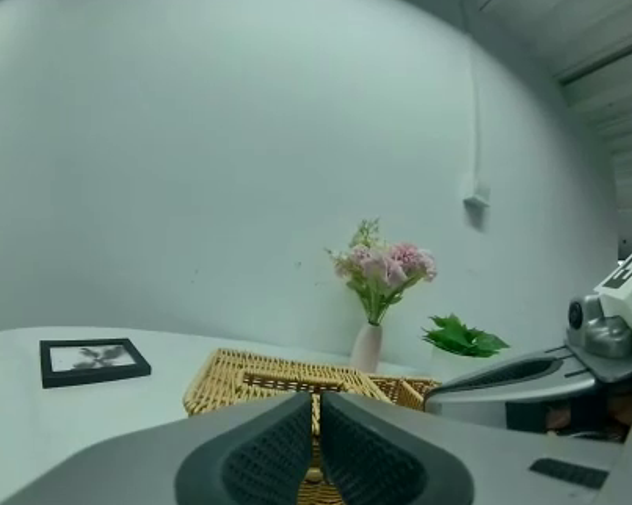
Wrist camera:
Prompt: How far apart are the spot at pixel 422,417 and the spot at pixel 458,364 in real space, point to point (centimetres)? Digits only.
Response: 54.2

Prompt: How far apart are the spot at pixel 530,257 and the spot at pixel 110,268 in real space, point to point (centimetres)? Digits only.
Response: 153.4

Prompt: How far apart are the spot at pixel 305,466 and the spot at pixel 199,212 in real space, point to point (centimetres)? Digits only.
Response: 60.5

Prompt: From the camera's viewpoint, is the spot at pixel 199,212 closer in than the spot at pixel 530,257? Reply YES or NO.
Response: YES

Prompt: Please tell me the depth of the spot at pixel 305,466 as seen from the camera. Use centimetres. Digits only.
Response: 8.3

Prompt: Which has more distance from the camera: the spot at pixel 458,364 or the spot at pixel 422,417?
Response: spot at pixel 458,364

